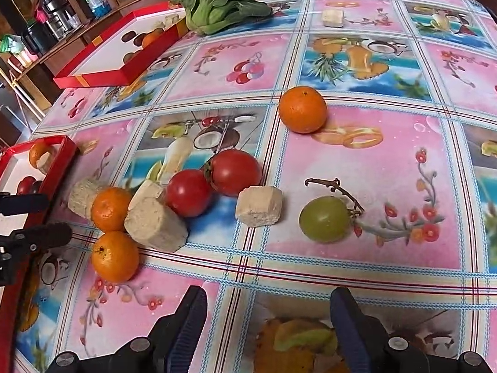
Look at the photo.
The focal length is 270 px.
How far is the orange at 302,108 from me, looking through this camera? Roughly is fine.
It's roughly 17 centimeters from the lens.
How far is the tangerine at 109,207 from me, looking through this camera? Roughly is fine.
It's roughly 17 centimeters from the lens.
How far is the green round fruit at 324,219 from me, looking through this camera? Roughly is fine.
It's roughly 14 centimeters from the lens.
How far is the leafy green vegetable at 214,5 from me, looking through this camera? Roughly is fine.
It's roughly 28 centimeters from the lens.
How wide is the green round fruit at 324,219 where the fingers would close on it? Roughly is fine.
Around 3 centimeters, I'd say.
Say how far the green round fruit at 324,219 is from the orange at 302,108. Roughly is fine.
It's about 8 centimeters.
